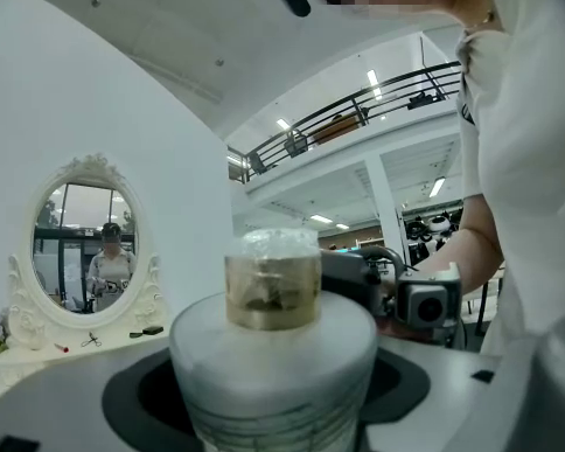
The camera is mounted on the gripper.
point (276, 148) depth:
3630 millimeters
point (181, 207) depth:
834 millimeters
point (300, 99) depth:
3999 millimeters
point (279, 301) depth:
66 millimeters
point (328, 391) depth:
46 millimeters
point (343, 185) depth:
3279 millimeters
